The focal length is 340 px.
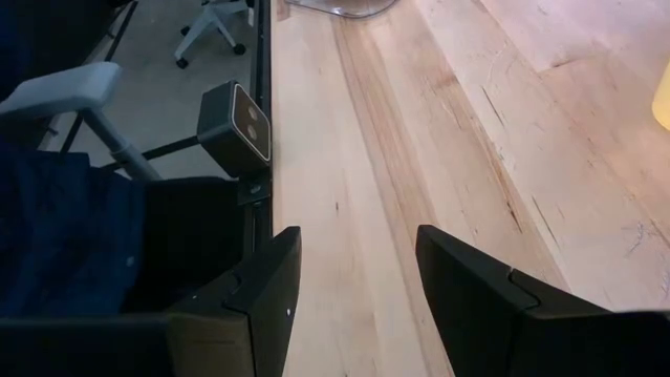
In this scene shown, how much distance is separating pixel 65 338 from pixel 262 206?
0.196 metres

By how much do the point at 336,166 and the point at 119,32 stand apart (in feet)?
10.456

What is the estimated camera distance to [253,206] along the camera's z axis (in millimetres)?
230

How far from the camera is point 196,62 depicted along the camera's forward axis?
1.986 metres

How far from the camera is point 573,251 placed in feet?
0.515

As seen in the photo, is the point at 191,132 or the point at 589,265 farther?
the point at 191,132

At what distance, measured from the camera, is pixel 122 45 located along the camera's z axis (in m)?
2.486

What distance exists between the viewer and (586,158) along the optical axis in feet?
0.588

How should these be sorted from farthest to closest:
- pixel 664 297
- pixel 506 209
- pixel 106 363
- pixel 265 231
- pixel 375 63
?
pixel 375 63, pixel 265 231, pixel 506 209, pixel 664 297, pixel 106 363

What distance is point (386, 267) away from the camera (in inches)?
7.11

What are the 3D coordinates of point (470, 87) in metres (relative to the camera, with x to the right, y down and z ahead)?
(0.091, -0.068, 0.230)

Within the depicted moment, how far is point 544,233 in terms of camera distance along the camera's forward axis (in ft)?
0.542

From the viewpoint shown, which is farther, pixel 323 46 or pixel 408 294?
pixel 323 46

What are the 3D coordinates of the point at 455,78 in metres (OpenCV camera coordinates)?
(0.085, -0.077, 0.239)

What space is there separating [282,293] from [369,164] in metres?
0.151

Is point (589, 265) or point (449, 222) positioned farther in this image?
point (449, 222)

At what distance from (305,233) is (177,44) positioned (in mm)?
2432

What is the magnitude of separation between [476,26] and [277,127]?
0.173 m

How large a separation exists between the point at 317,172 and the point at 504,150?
0.116 meters

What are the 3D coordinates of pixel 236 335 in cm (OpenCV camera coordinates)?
(-1.5, 2.3, 5.3)

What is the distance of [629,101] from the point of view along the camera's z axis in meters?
0.190

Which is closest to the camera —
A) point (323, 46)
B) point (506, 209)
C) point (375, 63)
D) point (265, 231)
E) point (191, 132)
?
point (506, 209)

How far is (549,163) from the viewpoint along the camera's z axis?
0.184 m
